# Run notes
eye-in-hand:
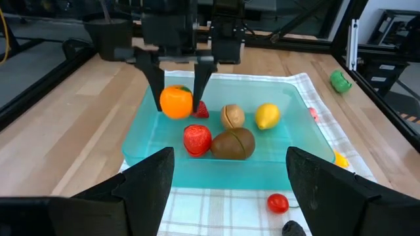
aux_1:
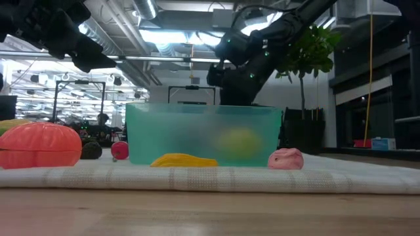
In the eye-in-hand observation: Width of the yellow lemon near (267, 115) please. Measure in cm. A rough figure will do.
4 cm
